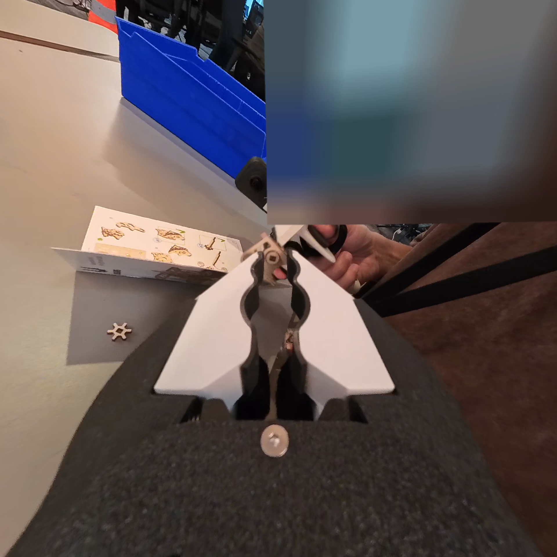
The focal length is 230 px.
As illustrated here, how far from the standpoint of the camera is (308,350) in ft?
0.24

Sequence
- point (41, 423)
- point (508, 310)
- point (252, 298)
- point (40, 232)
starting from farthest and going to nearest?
point (40, 232) > point (508, 310) > point (41, 423) > point (252, 298)

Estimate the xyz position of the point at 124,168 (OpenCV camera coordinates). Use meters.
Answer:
(-0.202, -0.145, 0.307)

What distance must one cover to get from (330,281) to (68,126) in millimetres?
407

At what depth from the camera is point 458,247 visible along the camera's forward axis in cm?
20.8

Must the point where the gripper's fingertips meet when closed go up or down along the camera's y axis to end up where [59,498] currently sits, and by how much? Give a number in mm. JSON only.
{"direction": "down", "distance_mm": 57}

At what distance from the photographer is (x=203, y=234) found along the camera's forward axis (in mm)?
306

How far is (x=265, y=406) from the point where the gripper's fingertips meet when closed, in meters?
0.14

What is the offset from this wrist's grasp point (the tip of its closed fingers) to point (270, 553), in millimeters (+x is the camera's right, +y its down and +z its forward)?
(-1, 58, -116)

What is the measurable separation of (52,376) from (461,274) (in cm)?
30.5

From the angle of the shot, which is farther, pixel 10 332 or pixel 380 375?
pixel 10 332

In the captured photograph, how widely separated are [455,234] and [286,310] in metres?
0.19

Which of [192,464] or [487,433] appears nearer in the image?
[192,464]

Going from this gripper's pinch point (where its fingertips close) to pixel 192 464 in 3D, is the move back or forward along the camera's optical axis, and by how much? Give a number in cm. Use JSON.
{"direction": "back", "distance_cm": 10.7}

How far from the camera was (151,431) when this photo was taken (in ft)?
0.18

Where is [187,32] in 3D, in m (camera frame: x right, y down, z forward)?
(-1.089, -2.946, 2.797)

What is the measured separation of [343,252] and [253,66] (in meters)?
2.52

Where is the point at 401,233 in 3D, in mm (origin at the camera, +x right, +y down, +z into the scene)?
(1695, -621, 3216)

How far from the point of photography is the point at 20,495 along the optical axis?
0.12m

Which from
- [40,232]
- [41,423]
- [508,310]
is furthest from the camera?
[40,232]

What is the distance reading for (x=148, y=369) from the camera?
0.224 ft

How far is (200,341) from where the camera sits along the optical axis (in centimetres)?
7.7

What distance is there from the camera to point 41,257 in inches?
7.45

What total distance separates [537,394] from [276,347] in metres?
0.19

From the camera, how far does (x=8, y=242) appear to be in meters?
0.18

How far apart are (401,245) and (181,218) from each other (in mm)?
298

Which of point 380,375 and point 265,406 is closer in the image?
point 380,375
